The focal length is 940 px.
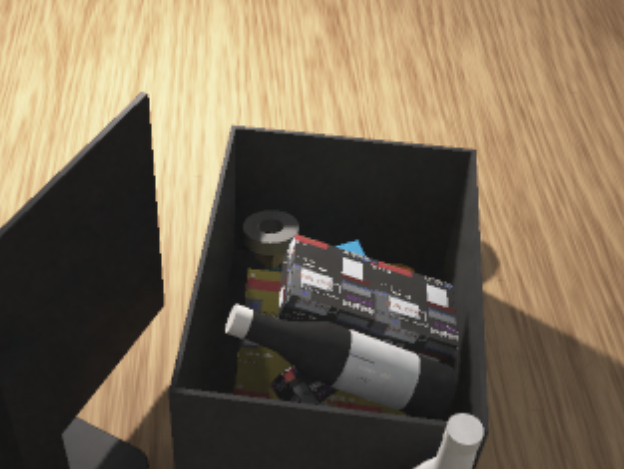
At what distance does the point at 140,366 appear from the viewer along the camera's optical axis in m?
1.162

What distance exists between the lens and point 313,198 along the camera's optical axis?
1.226 metres

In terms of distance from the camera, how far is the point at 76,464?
1.050m

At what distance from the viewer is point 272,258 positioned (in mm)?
1167

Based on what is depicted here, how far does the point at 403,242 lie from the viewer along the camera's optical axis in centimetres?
126.9

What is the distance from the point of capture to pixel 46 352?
0.903 m

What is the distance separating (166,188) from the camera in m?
1.389

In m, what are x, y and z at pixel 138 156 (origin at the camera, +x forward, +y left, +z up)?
(0.933, 0.174, 0.078)

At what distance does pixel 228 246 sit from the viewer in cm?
122.0

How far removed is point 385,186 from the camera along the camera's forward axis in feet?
3.937

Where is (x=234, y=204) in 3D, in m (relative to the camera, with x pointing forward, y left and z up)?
(1.238, 0.103, 0.040)

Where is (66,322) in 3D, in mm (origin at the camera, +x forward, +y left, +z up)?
(919, 244, -87)
